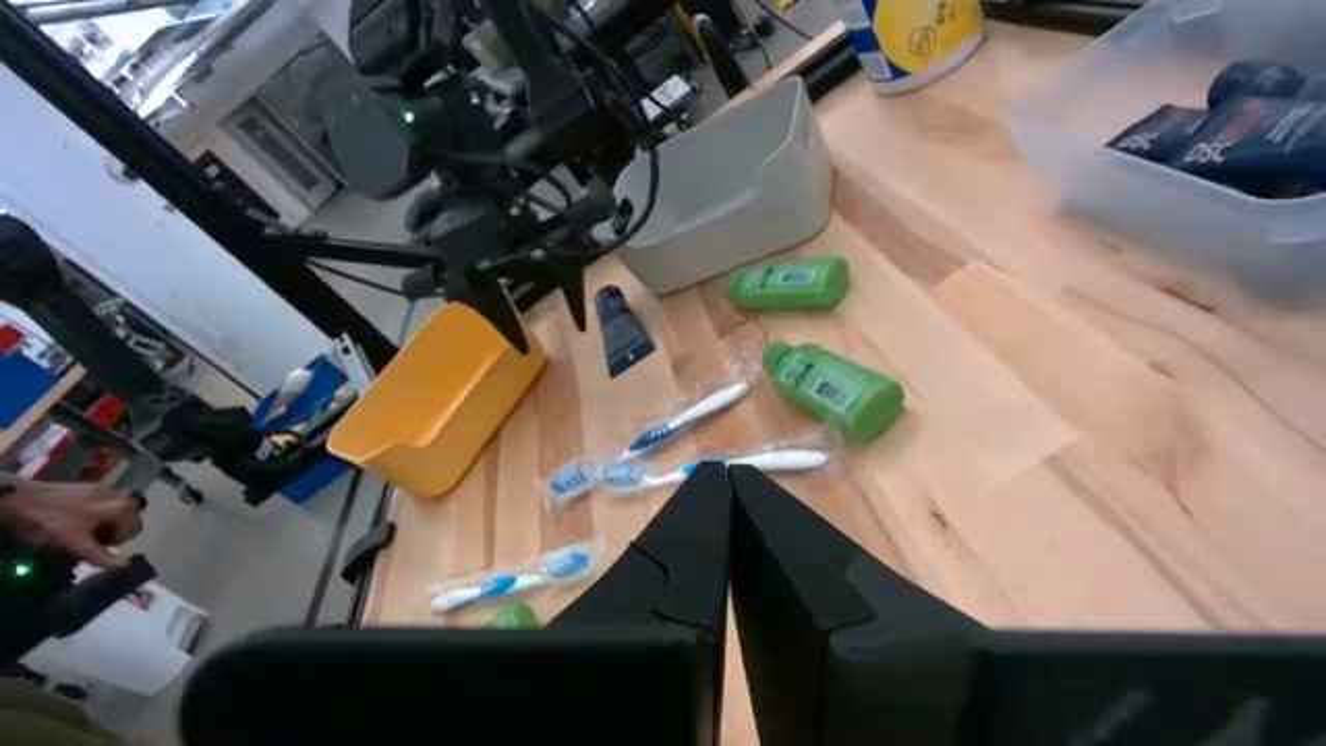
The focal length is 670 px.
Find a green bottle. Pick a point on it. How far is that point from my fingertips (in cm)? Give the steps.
Where the fingertips would meet: pixel (731, 490), depth ≈ 10.9 cm
Green bottle: pixel (844, 392), depth ≈ 36.6 cm
Ahead = object depth − fingertip depth = 36.6 − 10.9 = 25.7 cm
Right of the fingertips ≈ 8.6 cm
Down from the fingertips ≈ -1.0 cm
Total distance = √(ahead² + right² + down²) = √(25.7² + 8.6² + (-1.0)²) = 27.1 cm
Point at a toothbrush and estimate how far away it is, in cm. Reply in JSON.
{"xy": [568, 566], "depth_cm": 41.9}
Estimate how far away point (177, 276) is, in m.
3.64
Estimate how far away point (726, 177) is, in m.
0.66
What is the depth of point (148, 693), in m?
2.53
